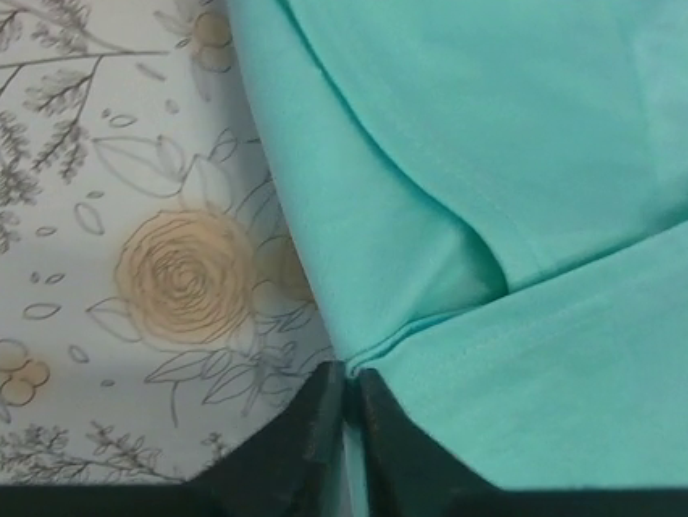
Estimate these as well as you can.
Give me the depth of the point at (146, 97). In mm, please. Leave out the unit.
181
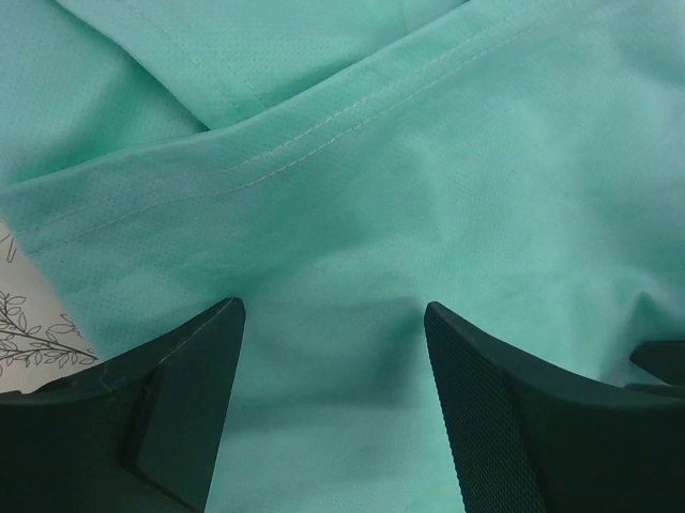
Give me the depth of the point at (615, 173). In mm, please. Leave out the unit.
176
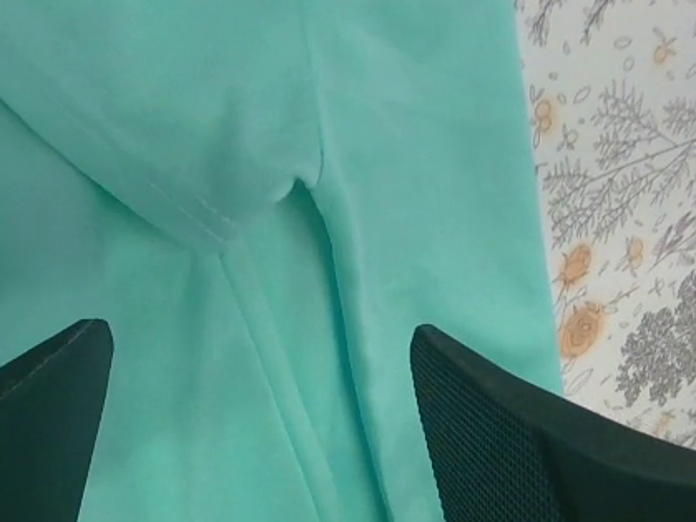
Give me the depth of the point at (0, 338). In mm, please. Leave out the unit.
190
